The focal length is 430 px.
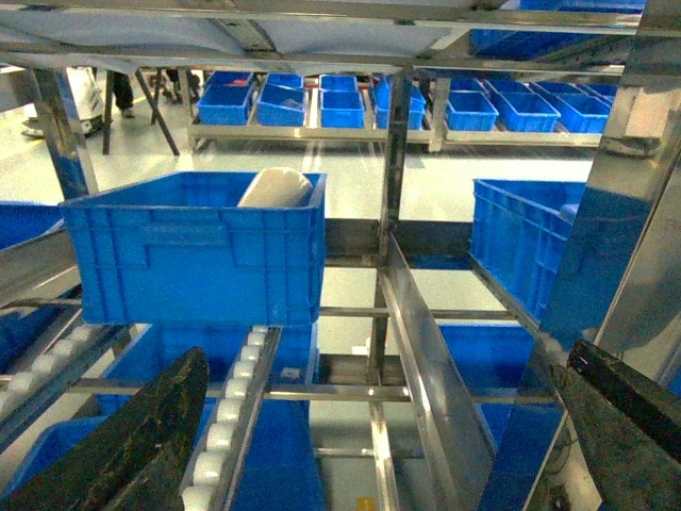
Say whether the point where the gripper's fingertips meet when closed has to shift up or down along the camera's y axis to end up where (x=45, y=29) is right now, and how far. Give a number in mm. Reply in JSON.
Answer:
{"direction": "up", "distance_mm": 265}

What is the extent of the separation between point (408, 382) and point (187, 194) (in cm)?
63.0

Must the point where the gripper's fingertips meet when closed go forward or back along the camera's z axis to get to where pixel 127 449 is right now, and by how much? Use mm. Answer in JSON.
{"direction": "back", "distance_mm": 32}

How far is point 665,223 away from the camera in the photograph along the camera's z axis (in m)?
0.16

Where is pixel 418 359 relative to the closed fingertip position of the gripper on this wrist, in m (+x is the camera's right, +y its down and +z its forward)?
(0.077, 0.094, 0.446)

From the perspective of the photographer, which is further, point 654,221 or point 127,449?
point 654,221

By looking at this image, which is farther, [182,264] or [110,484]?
[182,264]

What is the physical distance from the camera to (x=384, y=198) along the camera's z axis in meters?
0.92

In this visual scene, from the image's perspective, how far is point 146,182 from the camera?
0.77m

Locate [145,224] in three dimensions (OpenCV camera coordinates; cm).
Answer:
(-24.5, -5.2, 51.3)

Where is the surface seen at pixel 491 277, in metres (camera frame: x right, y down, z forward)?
(0.253, 0.018, 0.780)

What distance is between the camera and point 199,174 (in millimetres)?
899

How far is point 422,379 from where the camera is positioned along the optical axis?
1.685 feet

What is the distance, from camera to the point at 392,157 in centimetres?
89.4

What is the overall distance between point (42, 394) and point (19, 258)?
15.54 inches

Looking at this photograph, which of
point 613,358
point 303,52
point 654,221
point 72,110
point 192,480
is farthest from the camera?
point 72,110

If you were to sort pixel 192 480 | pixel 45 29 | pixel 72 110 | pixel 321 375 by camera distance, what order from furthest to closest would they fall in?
1. pixel 321 375
2. pixel 72 110
3. pixel 45 29
4. pixel 192 480

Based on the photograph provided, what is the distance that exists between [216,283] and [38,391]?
218 mm

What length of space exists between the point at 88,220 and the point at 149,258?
0.08 m

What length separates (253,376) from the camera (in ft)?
1.64

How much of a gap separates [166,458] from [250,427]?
1.243 ft

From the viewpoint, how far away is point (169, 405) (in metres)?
0.08

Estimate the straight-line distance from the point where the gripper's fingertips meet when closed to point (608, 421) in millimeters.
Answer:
46

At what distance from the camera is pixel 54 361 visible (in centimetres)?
50.5

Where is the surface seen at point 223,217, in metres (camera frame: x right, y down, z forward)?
(-0.149, -0.059, 0.508)

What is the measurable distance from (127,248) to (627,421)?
552 millimetres

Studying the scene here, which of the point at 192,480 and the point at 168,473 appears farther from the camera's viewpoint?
the point at 192,480
